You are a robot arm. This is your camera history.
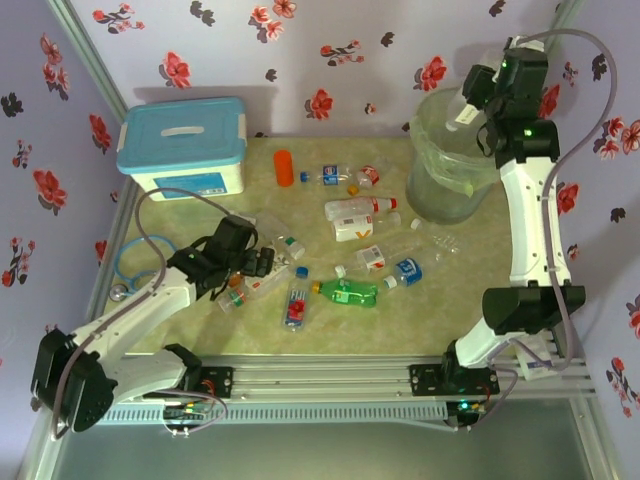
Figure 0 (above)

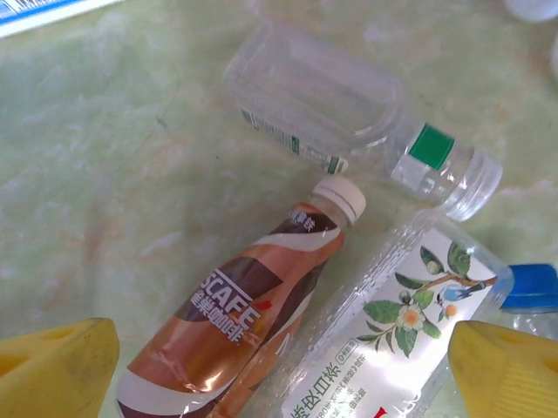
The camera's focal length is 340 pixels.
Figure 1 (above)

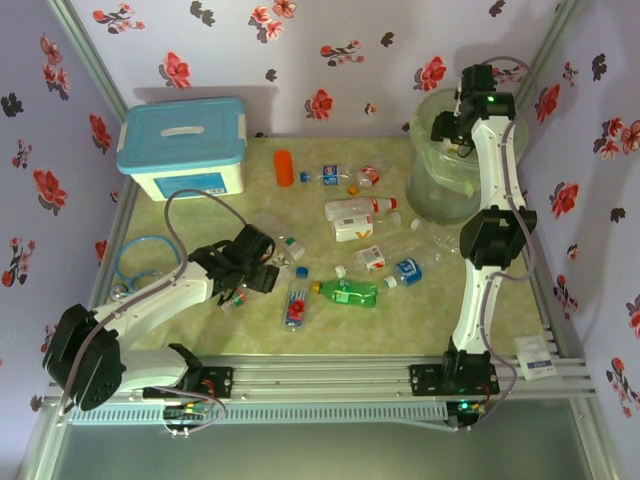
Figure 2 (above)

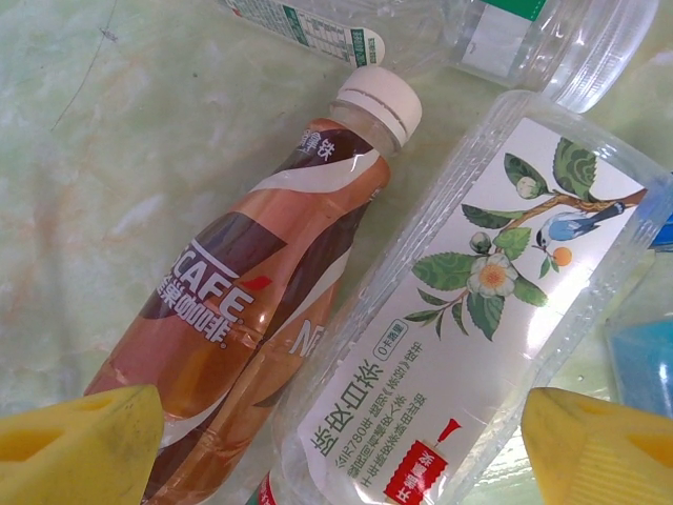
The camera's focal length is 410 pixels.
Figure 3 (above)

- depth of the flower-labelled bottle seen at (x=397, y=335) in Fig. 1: 0.153 m.
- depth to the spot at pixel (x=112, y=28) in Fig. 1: 0.271 m.
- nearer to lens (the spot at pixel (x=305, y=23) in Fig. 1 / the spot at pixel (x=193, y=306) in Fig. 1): The spot at pixel (x=193, y=306) in Fig. 1.
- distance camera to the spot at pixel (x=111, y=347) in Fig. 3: 0.192 m.
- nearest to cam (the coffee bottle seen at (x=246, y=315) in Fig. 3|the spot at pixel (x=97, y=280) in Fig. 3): The coffee bottle seen at (x=246, y=315) in Fig. 3.
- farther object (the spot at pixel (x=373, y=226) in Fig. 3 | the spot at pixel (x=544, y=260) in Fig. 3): The spot at pixel (x=373, y=226) in Fig. 3.
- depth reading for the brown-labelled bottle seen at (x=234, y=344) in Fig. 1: 0.158 m.
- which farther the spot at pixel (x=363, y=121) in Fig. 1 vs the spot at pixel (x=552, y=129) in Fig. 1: The spot at pixel (x=552, y=129) in Fig. 1.
